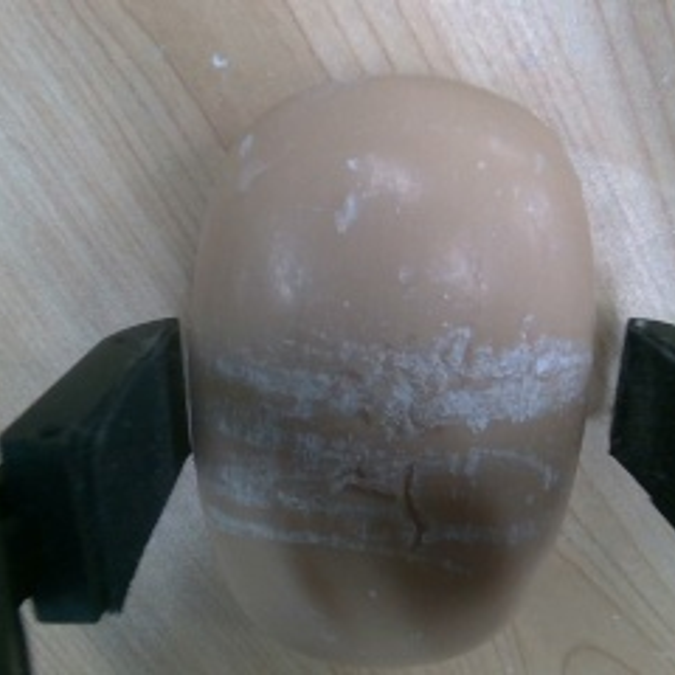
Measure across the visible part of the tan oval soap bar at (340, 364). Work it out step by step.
True span ≈ 5.2 cm
Edge pixels: (183, 349), (589, 390)
Span in pixels = √((589 - 183)² + (390 - 349)²) = 408 px
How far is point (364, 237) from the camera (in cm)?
6.8
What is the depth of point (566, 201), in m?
0.07
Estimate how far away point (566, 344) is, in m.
0.07
